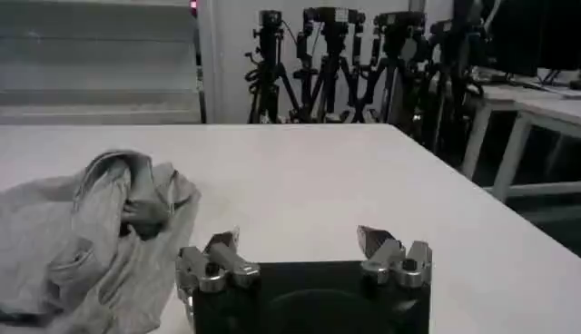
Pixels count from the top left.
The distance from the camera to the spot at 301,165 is 50.1 cm.
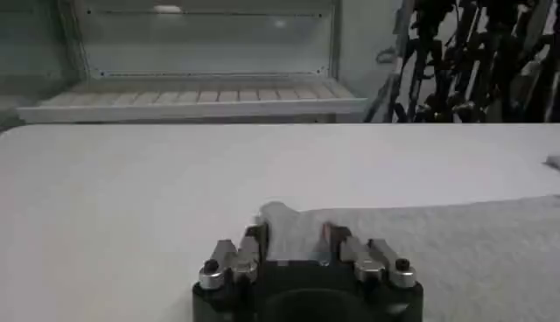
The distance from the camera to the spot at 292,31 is 108.1 cm.
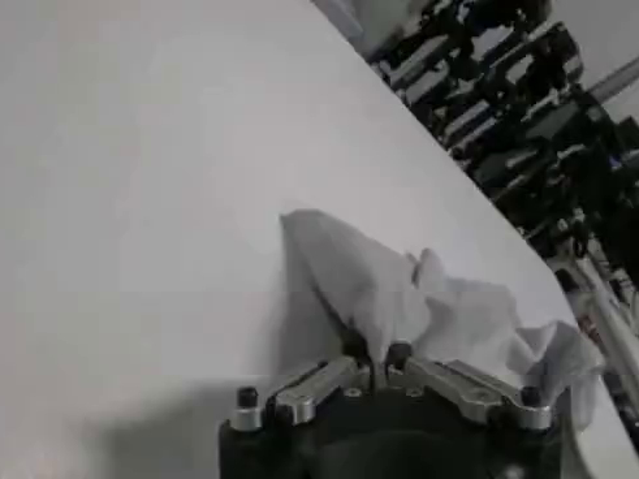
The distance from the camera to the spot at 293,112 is 32.9 cm.
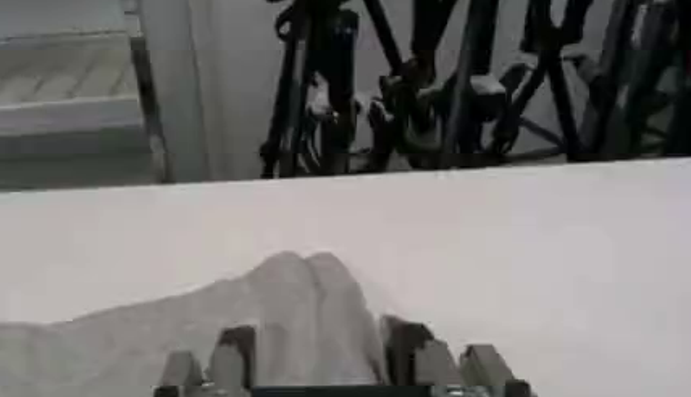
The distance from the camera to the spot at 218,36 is 115.1 cm.
